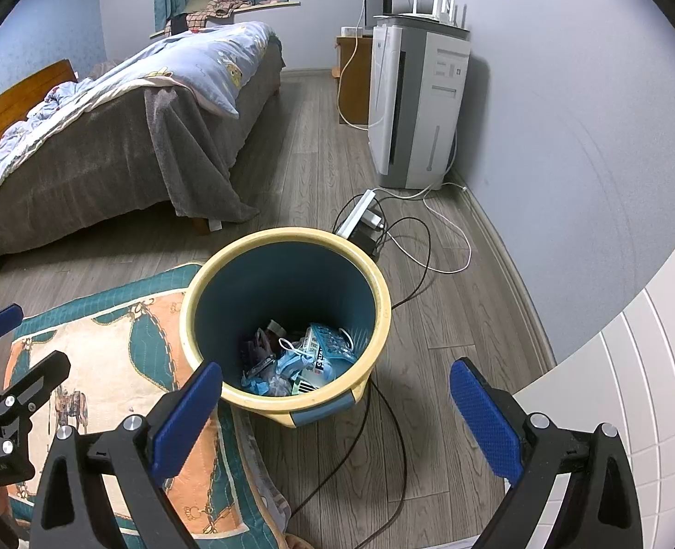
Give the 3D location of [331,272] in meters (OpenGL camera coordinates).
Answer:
(-0.010, 0.004, -0.424)

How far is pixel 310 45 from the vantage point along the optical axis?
2.22 metres

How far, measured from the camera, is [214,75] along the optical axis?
1.929 ft

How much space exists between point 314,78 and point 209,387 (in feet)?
9.86

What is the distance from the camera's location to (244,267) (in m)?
0.40

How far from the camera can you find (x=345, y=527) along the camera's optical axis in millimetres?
342

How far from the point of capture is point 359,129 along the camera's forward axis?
4.381 ft

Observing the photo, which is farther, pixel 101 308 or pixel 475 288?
pixel 475 288

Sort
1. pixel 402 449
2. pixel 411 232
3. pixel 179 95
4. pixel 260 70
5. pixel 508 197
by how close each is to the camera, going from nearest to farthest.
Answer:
pixel 402 449, pixel 179 95, pixel 508 197, pixel 411 232, pixel 260 70

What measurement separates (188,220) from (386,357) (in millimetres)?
752

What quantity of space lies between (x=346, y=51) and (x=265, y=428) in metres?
1.51

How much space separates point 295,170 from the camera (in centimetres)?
103.6

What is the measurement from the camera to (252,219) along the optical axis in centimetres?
84.6

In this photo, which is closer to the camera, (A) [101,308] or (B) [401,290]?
(A) [101,308]

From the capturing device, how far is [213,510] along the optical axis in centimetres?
19.1

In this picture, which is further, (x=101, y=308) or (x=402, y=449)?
(x=402, y=449)

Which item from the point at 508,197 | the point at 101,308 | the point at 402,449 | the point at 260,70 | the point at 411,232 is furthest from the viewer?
the point at 260,70

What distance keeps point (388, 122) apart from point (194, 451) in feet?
3.01

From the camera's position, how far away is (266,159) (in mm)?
1104

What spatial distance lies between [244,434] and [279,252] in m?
0.27

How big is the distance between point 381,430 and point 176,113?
81.5 cm

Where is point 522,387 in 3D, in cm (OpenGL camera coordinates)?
(41.4, -24.8, -50.0)

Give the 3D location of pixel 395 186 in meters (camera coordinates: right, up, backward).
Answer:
(0.205, 0.311, -0.958)
